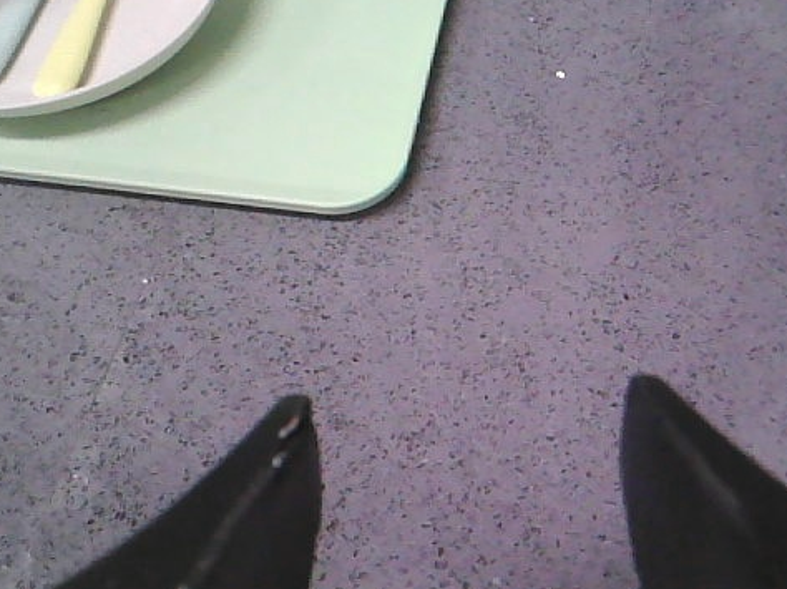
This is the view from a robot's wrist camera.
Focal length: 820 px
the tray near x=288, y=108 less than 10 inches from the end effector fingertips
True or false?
False
